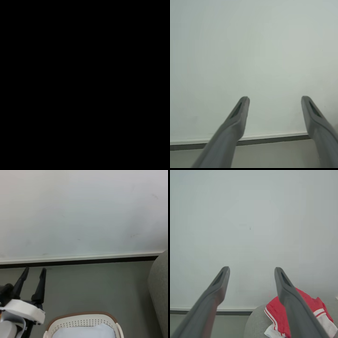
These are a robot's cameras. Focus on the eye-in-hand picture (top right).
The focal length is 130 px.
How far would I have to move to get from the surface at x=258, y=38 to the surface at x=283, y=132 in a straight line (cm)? Somewhere around 57.0 cm.
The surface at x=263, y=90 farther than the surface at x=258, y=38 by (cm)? It's 9.6 cm deeper.
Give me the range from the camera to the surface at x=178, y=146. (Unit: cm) Roughly 67.6 cm from the viewpoint.
